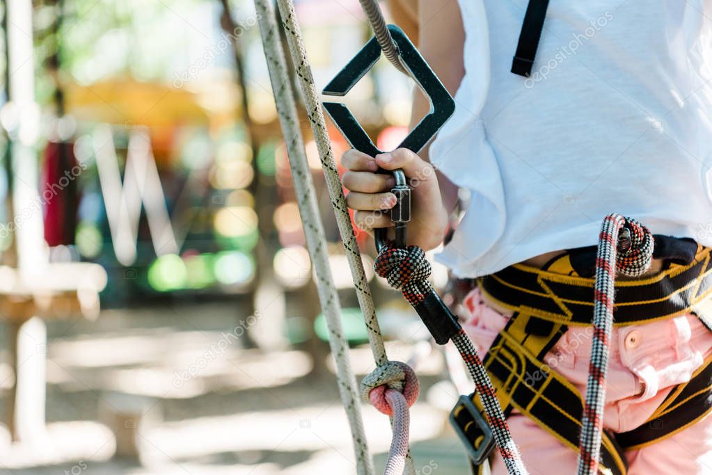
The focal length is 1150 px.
Operator: From the viewpoint of this shot, is the harness buckle under 0.59 m away? Format: JSON
Robot: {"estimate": false}
Operator: Let me know the depth of the spot at [699, 261]. In meters, please. Format: JSON
Robot: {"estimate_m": 1.152}
Operator: Looking at this photo, what's the depth of the knot on rope near [405, 271], in meters? Format: JSON
Robot: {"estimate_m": 1.000}
Operator: From where this photo was taken, how far away is the metal carabiner near [418, 131], in meters? Format: JSON
Robot: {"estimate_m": 1.020}
Operator: The rope knot near [633, 247] is less than 2 m from camera, true? Format: JSON
Robot: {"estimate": true}
Operator: Distance between the metal carabiner near [418, 131] and the knot on rope near [405, 271] please
In meters, please. Format: JSON
Robot: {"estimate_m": 0.125}
Operator: I'd like to know the distance between the rope knot near [633, 247] and the harness buckle near [481, 425]. In meters, please. Format: JSON
Robot: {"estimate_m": 0.253}
